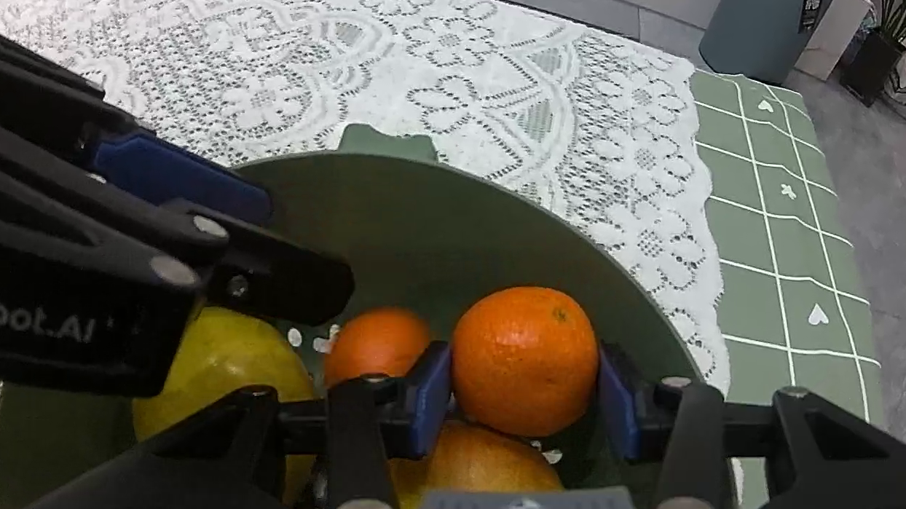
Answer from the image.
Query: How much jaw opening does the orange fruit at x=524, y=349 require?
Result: Edge to edge, the orange fruit at x=524, y=349 spans 3.8 cm.
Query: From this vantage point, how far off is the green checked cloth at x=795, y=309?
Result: The photo places the green checked cloth at x=795, y=309 at a depth of 27.9 cm.
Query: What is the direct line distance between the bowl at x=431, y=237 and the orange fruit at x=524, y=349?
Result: Between the bowl at x=431, y=237 and the orange fruit at x=524, y=349, the distance is 6.0 cm.
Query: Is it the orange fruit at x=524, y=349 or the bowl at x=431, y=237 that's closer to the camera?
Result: Comparing the orange fruit at x=524, y=349 with the bowl at x=431, y=237, the nearer to the camera is the orange fruit.
